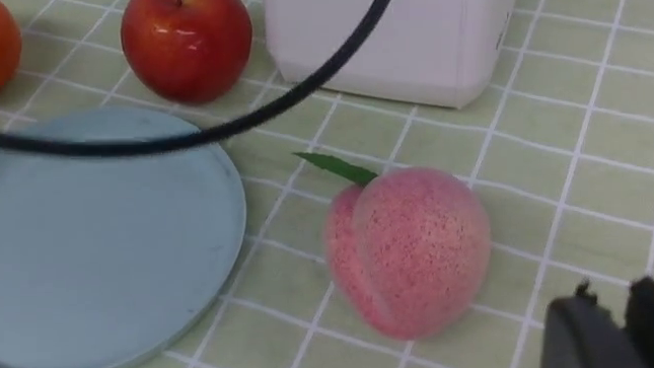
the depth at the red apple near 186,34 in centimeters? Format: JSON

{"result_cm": 52.6}

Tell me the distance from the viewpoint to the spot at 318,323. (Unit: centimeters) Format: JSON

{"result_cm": 46.6}

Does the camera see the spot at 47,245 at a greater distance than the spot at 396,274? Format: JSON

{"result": true}

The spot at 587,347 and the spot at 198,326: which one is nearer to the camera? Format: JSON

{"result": "spot at 587,347"}

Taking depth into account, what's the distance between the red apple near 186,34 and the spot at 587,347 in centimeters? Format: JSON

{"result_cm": 45.2}

